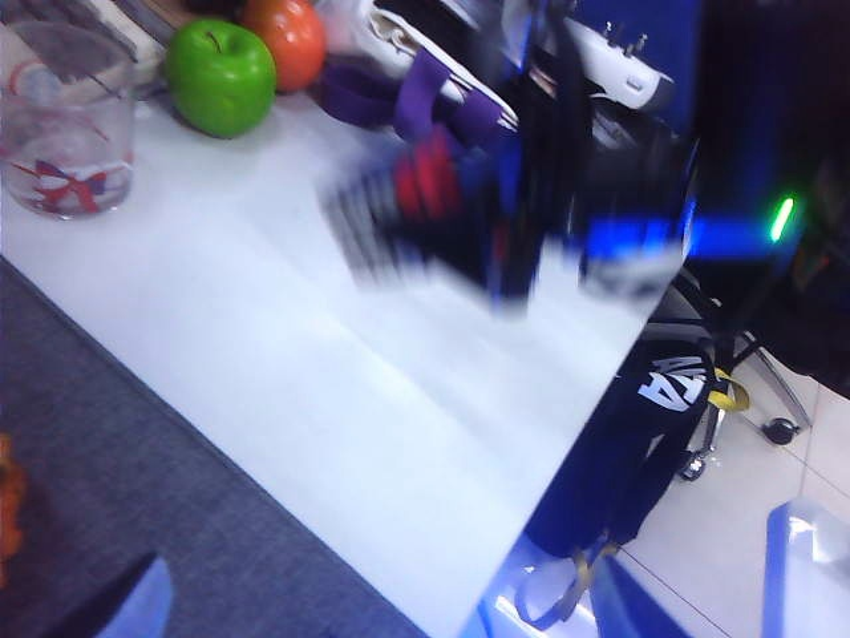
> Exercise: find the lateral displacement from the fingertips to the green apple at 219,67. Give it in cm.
That's 14.9 cm to the left.
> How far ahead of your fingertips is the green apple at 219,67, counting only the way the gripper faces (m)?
I'd say 0.399 m.
